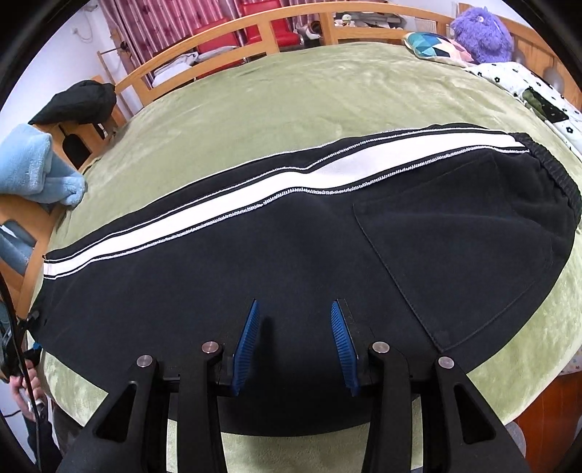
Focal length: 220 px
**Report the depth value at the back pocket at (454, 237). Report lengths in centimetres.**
14.4 cm

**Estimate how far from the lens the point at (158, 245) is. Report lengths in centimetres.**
22.6 cm

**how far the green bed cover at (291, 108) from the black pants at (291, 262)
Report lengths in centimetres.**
33.3 cm

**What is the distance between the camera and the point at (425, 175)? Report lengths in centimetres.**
17.7 cm

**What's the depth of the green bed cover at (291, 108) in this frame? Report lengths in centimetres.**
36.4 cm

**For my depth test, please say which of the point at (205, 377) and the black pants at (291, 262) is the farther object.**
the black pants at (291, 262)

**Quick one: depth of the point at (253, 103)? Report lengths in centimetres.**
42.5 cm

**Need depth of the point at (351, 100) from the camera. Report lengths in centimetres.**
34.6 cm

